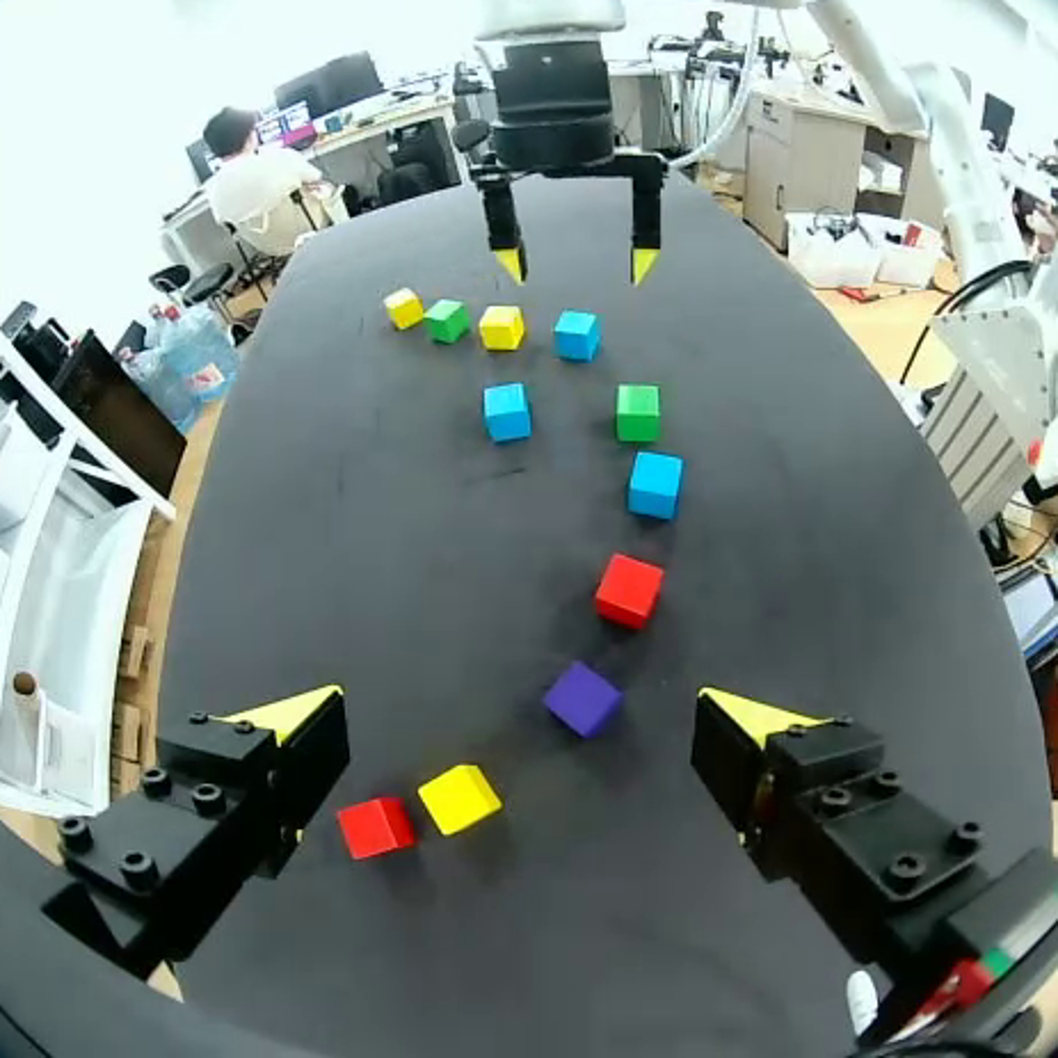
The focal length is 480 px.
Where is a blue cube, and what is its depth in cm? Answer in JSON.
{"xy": [656, 476], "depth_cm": 29.7}
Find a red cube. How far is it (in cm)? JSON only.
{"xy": [629, 583], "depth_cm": 26.4}
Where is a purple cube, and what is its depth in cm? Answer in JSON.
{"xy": [583, 702], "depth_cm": 23.4}
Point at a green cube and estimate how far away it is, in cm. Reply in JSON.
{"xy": [636, 396], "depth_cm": 33.3}
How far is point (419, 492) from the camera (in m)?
0.362
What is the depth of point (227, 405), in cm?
49.0
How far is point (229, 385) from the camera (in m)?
1.829
